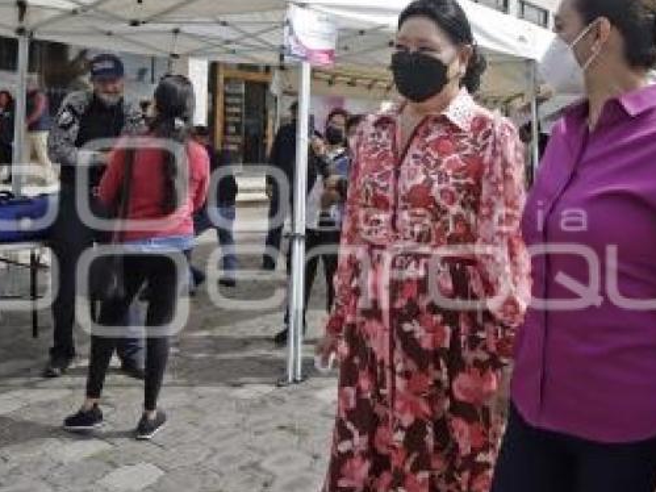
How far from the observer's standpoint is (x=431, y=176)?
2487 mm

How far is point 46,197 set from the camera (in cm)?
639

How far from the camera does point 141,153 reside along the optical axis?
4345mm

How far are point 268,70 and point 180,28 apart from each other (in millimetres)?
12122

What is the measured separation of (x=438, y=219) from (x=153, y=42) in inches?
291

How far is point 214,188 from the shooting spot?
936 centimetres

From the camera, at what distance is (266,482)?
13.0ft

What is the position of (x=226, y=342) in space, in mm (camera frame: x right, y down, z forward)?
(-775, 741, 6552)

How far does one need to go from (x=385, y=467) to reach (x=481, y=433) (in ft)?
1.01

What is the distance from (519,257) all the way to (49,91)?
1475 centimetres

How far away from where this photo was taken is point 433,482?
99.9 inches

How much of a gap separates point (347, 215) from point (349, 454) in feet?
2.45

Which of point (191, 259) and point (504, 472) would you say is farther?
point (191, 259)

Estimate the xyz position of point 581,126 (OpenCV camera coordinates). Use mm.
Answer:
(611, -287, 2030)

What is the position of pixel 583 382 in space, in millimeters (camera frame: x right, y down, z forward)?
(567, 302, 1881)

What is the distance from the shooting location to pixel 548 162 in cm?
208

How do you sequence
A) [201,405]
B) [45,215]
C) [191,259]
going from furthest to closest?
[191,259]
[45,215]
[201,405]

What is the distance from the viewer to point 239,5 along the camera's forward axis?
244 inches

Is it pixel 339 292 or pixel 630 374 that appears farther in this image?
pixel 339 292

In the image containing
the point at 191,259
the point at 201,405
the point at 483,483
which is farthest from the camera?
the point at 191,259

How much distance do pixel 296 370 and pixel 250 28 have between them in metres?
3.99

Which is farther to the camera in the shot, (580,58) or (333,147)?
(333,147)

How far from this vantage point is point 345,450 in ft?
8.53
